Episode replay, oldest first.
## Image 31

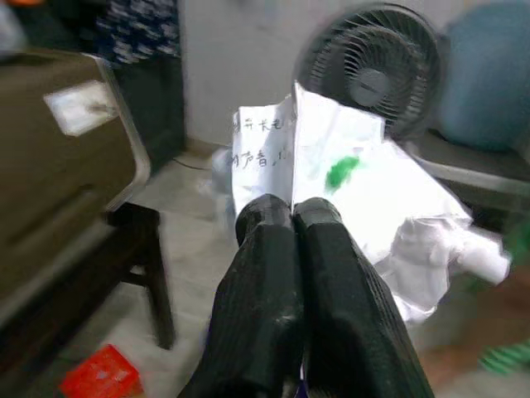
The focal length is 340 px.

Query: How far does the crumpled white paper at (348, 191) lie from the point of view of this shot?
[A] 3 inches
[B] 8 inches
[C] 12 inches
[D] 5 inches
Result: [D]
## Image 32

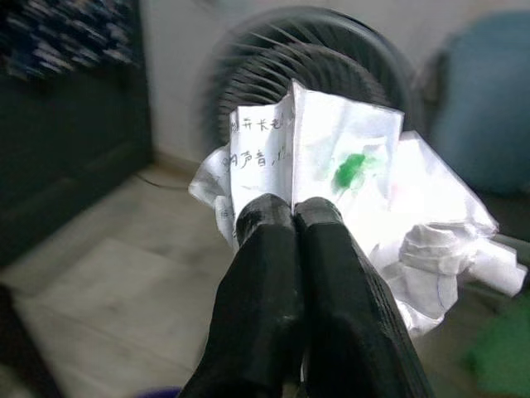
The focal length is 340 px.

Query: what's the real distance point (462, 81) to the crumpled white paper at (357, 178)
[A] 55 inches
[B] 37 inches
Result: [B]
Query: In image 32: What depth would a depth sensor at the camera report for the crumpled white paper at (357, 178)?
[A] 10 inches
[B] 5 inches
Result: [B]
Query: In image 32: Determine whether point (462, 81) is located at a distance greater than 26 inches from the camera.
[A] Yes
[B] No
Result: [A]
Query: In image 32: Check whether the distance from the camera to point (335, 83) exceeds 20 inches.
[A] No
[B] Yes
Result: [A]
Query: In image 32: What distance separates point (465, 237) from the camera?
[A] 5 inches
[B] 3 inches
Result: [A]
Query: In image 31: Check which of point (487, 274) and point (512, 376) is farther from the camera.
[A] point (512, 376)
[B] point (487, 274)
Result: [A]
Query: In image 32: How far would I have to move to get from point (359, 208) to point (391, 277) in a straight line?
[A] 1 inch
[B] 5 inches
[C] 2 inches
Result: [A]
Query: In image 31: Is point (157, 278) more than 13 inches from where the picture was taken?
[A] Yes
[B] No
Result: [A]
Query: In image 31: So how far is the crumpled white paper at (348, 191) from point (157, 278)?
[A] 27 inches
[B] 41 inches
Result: [A]
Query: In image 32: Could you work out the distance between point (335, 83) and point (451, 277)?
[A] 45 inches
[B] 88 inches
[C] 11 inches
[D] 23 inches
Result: [C]
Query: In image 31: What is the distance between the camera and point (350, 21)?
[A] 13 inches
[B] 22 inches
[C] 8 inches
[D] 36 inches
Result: [B]
